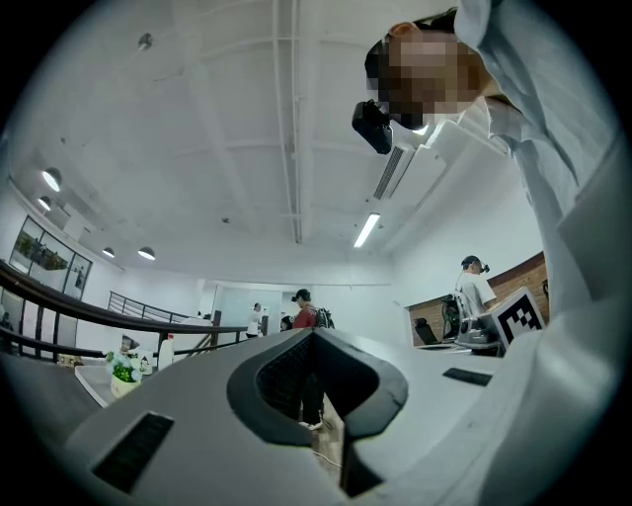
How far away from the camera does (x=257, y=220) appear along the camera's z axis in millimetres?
3695

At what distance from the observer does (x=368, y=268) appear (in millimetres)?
4173

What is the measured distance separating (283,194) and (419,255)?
349.7 cm

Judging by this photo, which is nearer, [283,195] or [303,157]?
[303,157]

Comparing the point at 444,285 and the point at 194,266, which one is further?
the point at 194,266

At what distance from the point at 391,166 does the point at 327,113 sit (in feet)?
3.606

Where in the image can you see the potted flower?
(122,374)

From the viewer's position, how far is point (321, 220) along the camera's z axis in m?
3.588

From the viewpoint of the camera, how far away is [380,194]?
1.989m

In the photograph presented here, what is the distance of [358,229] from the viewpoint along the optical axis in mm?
3661

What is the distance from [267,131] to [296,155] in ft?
2.011

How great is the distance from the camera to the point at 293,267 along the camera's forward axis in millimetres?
4025

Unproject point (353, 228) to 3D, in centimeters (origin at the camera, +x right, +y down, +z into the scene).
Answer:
(98.5, -59.1, 379.1)

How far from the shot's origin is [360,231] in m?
2.869

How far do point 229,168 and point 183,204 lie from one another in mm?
1995

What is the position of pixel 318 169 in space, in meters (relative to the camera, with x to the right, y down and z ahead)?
(0.055, -1.391, 2.340)

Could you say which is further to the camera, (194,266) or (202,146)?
(194,266)

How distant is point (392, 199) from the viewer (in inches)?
81.45
